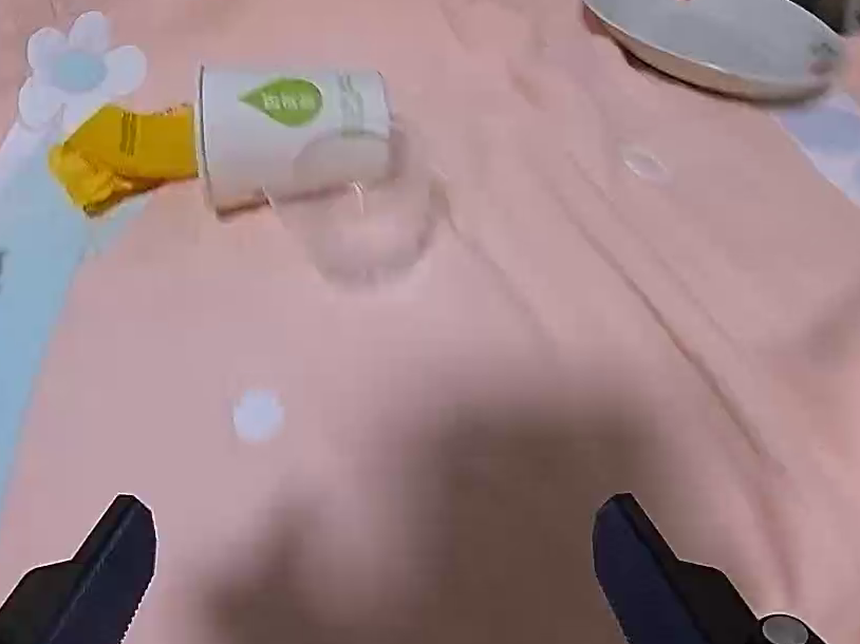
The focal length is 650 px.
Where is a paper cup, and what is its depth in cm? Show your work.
Location: (293, 131)
Edges: (197, 140), (393, 130)
Apparent span = sqrt((393 - 197)^2 + (140 - 130)^2) = 196 px
Actual span: about 8.4 cm
Depth = focal length * actual span / apparent span = 650 * 8.4 / 196 = 27.9 cm
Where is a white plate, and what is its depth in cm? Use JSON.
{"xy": [710, 36], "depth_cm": 36.5}
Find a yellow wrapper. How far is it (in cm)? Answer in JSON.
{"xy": [124, 157], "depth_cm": 30.5}
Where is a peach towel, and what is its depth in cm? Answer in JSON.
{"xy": [583, 289], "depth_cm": 23.8}
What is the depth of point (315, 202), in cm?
30.4
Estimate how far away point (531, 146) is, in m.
0.299
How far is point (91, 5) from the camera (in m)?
0.396
